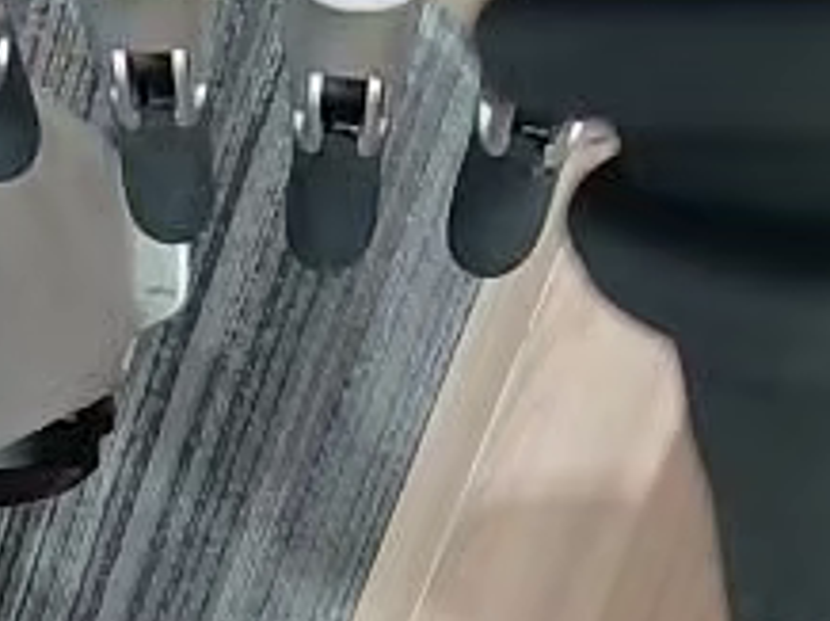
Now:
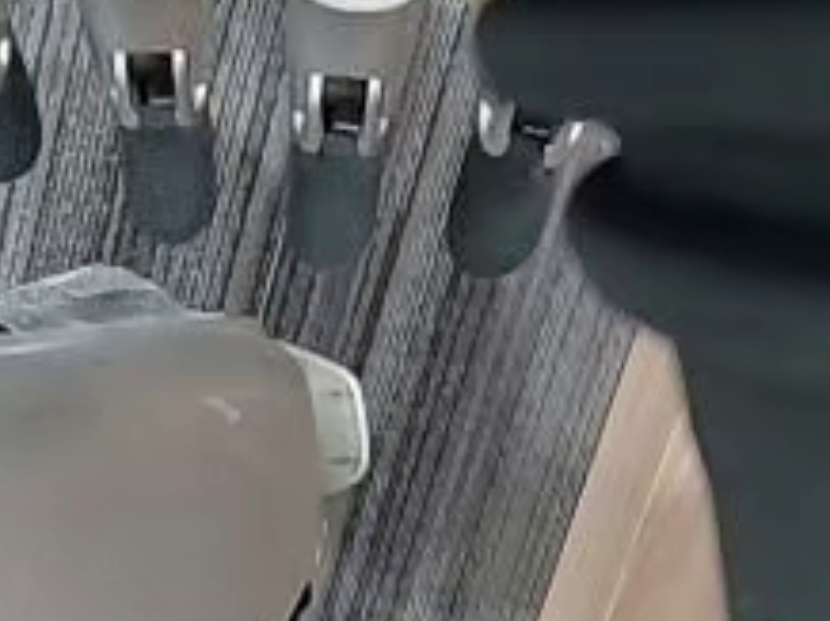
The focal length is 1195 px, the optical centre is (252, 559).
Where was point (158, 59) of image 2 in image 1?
on the gripper
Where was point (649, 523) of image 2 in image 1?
[482, 470]
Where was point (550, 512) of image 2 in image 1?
[392, 450]
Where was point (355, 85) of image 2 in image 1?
on the gripper
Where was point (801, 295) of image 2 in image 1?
on the gripper
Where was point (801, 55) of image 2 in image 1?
on the gripper
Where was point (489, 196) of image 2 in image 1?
on the gripper
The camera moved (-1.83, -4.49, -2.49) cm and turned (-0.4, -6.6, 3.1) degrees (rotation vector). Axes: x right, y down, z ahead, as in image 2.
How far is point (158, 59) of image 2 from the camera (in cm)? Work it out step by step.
Match in image 1: it moves with the camera, so can't triangulate
Depth: about 14.6 cm
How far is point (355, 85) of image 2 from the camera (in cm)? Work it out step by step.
Match in image 1: it moves with the camera, so can't triangulate
Depth: about 14.8 cm
